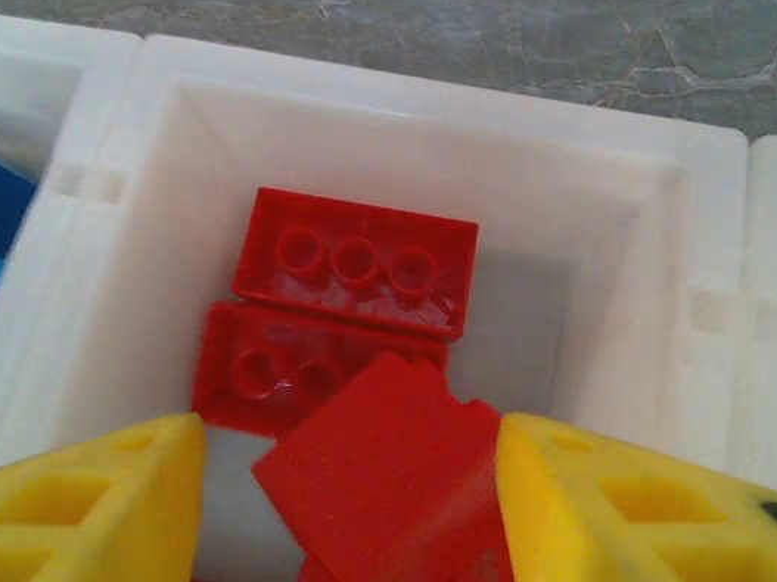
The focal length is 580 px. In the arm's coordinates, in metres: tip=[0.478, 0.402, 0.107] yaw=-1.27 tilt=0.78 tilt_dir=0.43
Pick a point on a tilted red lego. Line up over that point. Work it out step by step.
Tilted red lego: pixel (375, 466)
Spot straight below the gripper: (365, 437)
Error right in the image ≈ 0.002 m
Error up in the image ≈ -0.005 m
Image right, in the arm's axes = (cos(yaw), sin(yaw)) = (cos(-1.27), sin(-1.27)) = (0.296, -0.955)
Image up, in the arm's axes = (-sin(yaw), cos(yaw)) = (0.955, 0.296)
Move = error right × image right + error up × image up = 0.002 × (0.296, -0.955) + (-0.005) × (0.955, 0.296) = (-0.004, -0.003) m
New position = tip + move = (0.478, 0.402) + (-0.004, -0.003) = (0.474, 0.399) m
Distance to move = √((-0.004)² + (-0.003)²) = 0.005 m
Lined up already (within 0.02 m)? 0.005 < 0.02, so yes
